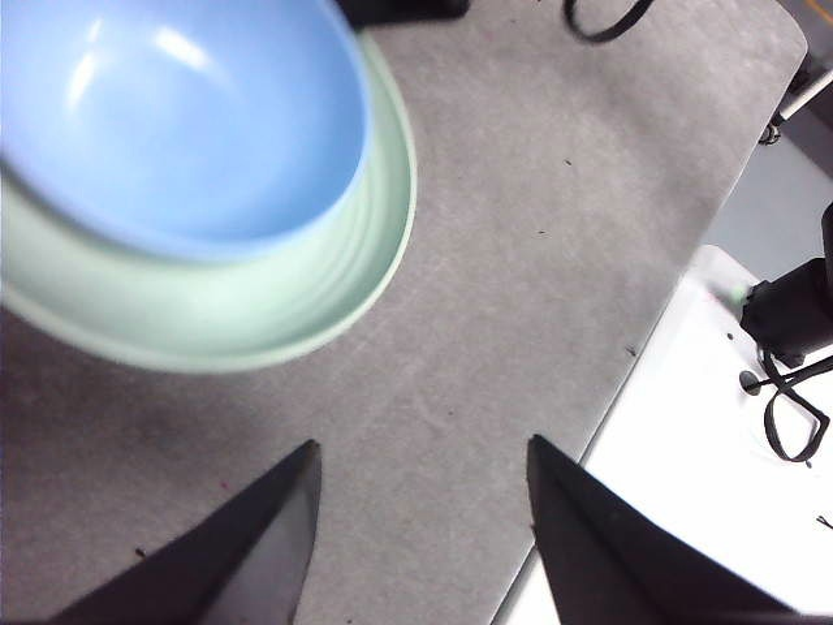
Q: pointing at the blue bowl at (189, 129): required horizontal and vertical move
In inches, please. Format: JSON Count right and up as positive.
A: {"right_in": -4.1, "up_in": 2.2}
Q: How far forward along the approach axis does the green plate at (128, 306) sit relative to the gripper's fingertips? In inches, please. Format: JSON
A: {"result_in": 4.9}
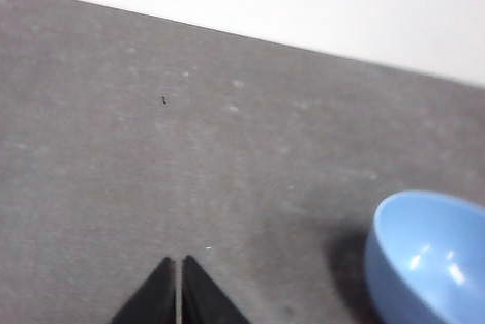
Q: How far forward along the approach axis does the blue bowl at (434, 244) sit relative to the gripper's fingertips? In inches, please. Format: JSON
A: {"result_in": 7.2}
